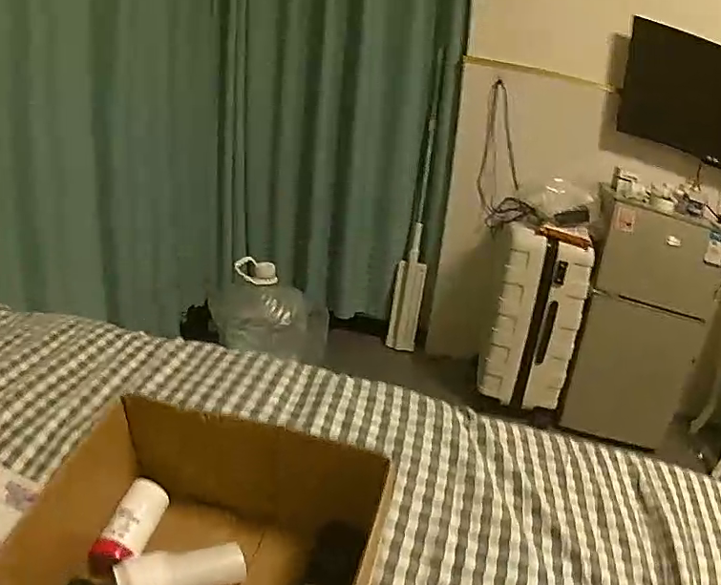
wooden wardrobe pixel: Can't see any wooden wardrobe
small fridge (x, y): (641, 335)
